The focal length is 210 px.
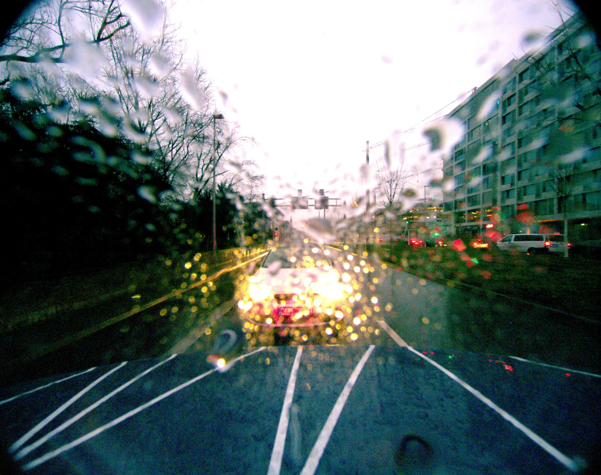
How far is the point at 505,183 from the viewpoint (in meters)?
39.8

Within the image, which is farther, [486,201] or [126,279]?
[486,201]

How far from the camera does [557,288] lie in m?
5.93

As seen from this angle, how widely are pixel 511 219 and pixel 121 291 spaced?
53770 mm

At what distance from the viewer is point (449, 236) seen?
2580 inches

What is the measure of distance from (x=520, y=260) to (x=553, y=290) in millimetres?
8707

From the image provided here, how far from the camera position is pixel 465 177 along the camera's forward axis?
169 ft

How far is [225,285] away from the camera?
7.89m

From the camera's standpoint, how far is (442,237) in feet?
214

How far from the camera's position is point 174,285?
24.0ft

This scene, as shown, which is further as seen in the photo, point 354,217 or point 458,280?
point 354,217

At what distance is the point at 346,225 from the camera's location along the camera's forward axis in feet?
94.2

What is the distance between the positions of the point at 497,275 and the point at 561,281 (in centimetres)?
157

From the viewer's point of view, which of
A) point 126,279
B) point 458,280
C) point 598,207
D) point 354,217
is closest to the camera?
point 126,279

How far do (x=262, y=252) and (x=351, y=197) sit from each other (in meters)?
11.7

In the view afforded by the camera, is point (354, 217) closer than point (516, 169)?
Yes

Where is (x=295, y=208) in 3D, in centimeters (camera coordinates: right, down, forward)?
(-90, -429, 2905)

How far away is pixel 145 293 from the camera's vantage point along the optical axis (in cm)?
620

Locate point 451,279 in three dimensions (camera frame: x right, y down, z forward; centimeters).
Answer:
(505, 133, 712)

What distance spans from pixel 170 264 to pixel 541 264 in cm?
1686

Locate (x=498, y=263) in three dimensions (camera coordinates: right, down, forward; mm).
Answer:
(10255, 1217, 11011)

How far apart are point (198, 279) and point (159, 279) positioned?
7.63 feet

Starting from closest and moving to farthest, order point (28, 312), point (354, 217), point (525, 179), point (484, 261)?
point (28, 312)
point (484, 261)
point (354, 217)
point (525, 179)
